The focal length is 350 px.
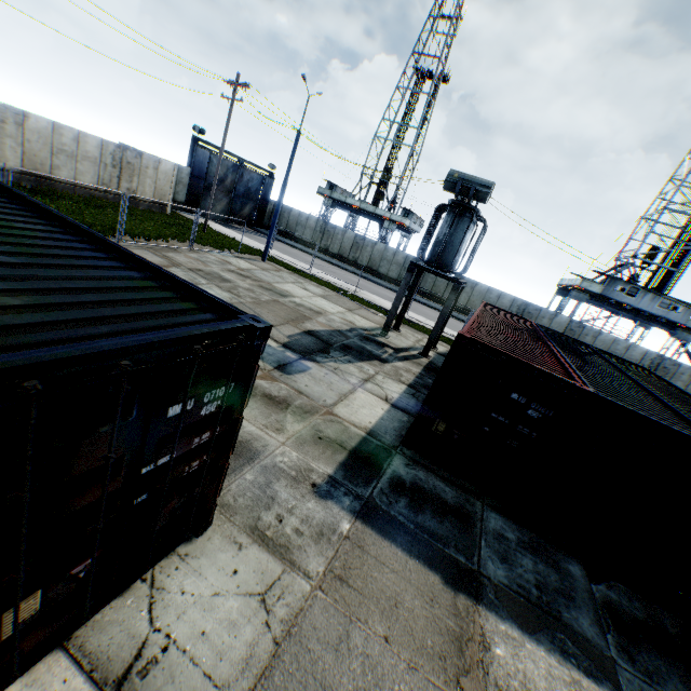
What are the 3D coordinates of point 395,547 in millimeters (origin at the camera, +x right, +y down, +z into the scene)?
(788, 3179, 5426)

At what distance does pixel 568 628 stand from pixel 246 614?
482cm

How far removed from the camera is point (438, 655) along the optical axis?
419 cm

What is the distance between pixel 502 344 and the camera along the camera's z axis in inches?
333

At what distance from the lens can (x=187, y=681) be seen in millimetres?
3195

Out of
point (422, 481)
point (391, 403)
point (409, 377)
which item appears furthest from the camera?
point (409, 377)

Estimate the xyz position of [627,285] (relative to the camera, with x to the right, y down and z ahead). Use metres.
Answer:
(25.52, -5.42, 31.23)

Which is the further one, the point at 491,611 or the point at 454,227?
the point at 454,227

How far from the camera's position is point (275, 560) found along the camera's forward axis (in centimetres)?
454

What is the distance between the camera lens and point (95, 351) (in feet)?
7.05

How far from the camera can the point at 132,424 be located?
2.67m

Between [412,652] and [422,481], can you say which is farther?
[422,481]

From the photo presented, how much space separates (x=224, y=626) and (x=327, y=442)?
3.85 meters

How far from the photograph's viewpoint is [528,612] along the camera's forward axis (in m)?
5.20

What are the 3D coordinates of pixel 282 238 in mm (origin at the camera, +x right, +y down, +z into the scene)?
(-7141, -12146, 39062)

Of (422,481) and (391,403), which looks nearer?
(422,481)

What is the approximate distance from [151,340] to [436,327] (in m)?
14.0

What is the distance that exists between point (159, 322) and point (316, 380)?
22.4 feet

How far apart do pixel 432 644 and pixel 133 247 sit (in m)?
17.0

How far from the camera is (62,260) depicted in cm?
355

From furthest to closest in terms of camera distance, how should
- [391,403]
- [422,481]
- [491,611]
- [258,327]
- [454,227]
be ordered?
[454,227]
[391,403]
[422,481]
[491,611]
[258,327]

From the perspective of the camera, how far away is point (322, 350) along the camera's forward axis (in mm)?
11992

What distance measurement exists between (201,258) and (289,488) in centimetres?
1512
